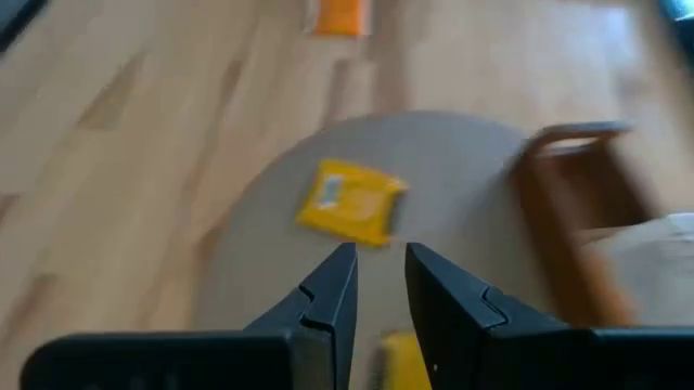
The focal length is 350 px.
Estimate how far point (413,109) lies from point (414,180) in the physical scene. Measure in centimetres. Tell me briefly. As the crow flies, point (414,180) to point (413,109) is 8 cm.
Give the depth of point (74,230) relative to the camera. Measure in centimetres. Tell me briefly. The camera is separated from point (74,230) by 26 cm.
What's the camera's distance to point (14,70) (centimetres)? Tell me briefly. Point (14,70) appears at a camera distance of 33 cm.
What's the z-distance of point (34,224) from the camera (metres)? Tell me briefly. In camera coordinates, point (34,224) has a depth of 0.26 m.
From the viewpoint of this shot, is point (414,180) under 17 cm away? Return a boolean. false
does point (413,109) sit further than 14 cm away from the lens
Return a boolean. true
